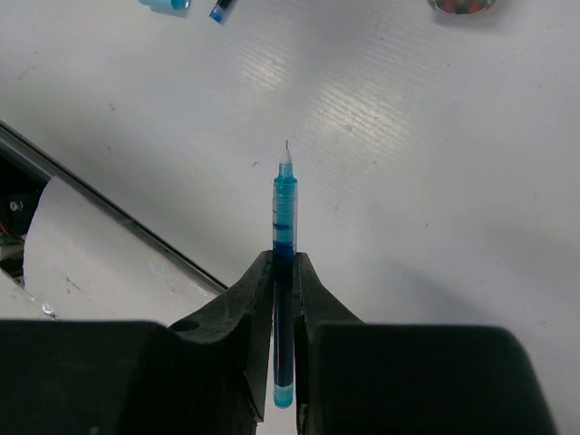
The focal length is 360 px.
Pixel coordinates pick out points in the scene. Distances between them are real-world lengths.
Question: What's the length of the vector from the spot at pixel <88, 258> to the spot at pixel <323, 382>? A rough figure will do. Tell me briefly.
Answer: Best guess: 16 inches.

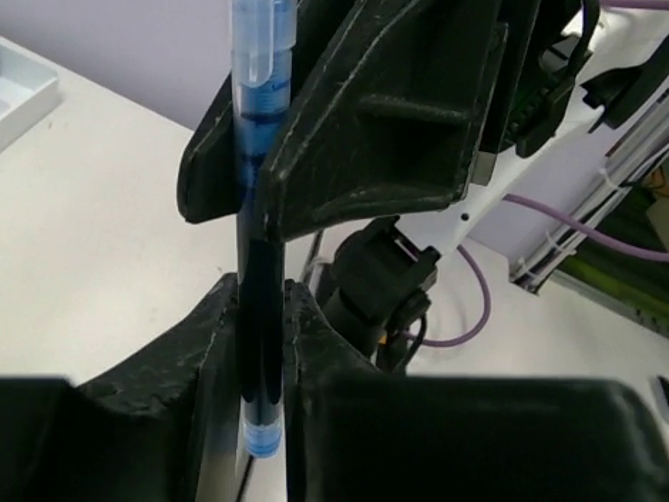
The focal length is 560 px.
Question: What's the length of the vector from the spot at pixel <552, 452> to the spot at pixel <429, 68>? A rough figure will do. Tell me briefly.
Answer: Best guess: 5 inches.

